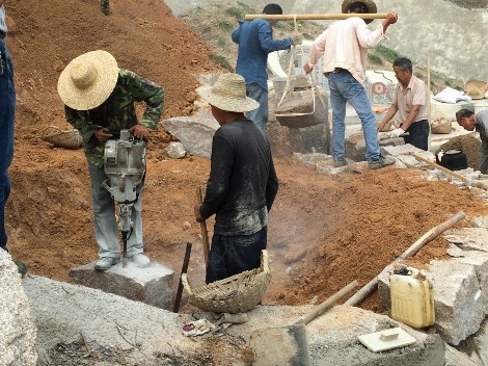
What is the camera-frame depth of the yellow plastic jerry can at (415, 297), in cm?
445.7
